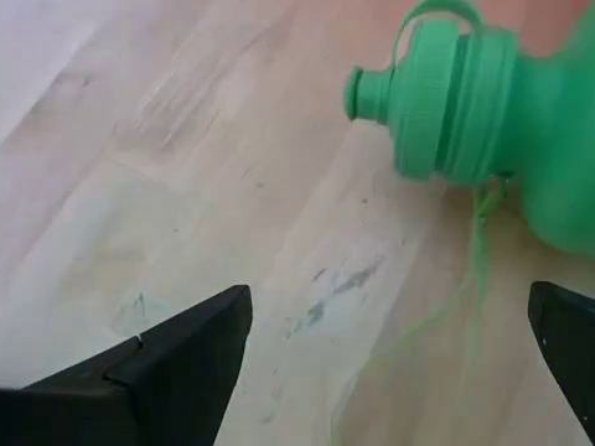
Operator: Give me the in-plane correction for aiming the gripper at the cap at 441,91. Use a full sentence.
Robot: Centering the claw on the cap at 441,91 means moving it 1.4 centimeters to the right and 5.3 centimeters up.
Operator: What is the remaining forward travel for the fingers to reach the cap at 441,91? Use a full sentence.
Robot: In the pointing direction, the distance still to close between the jaws and the cap at 441,91 is 1.7 centimeters.
